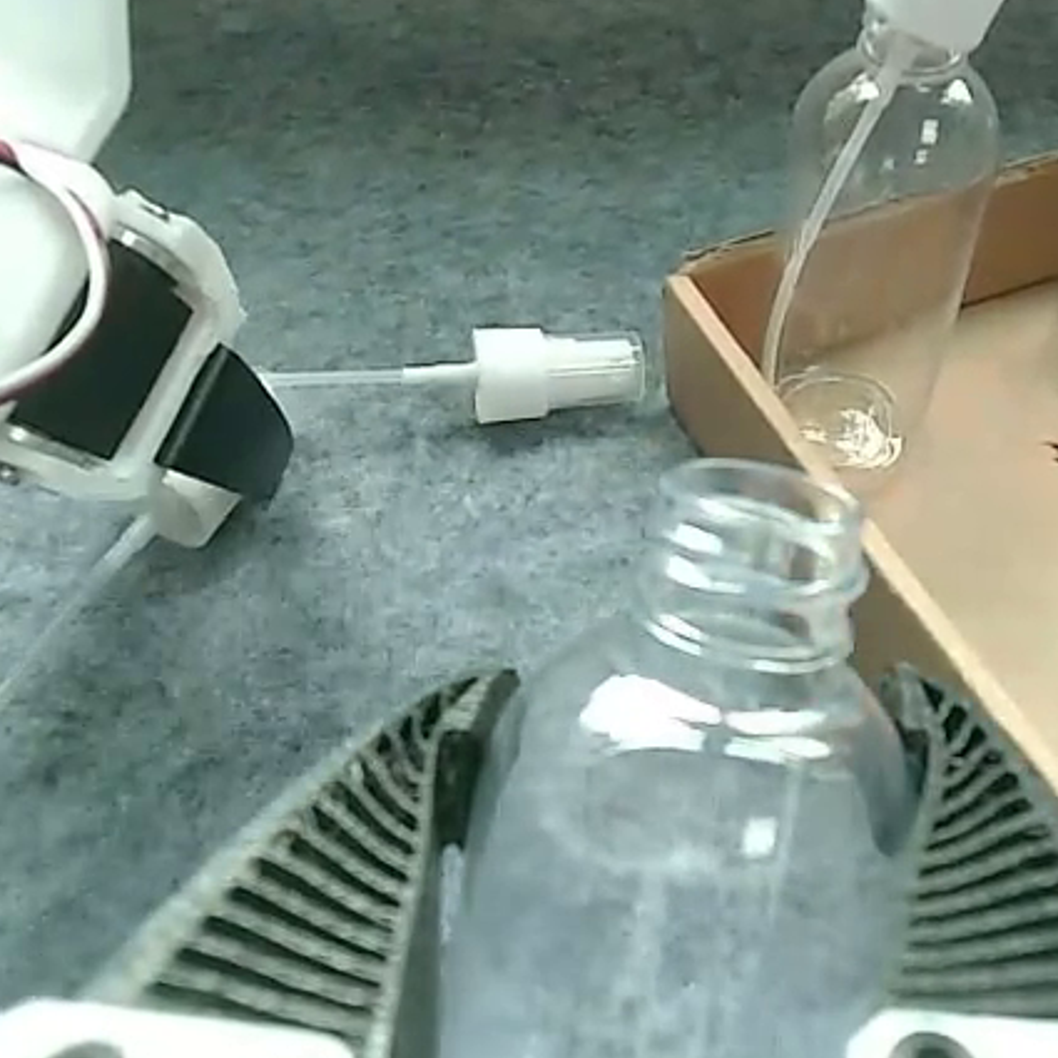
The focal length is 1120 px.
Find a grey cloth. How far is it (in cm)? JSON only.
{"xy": [411, 173], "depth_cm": 35.2}
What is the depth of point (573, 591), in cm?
25.0
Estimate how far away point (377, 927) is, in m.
0.087
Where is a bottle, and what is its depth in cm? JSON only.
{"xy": [695, 812], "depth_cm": 9.8}
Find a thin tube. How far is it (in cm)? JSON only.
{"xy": [904, 48], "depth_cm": 19.9}
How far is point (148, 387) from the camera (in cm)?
19.8
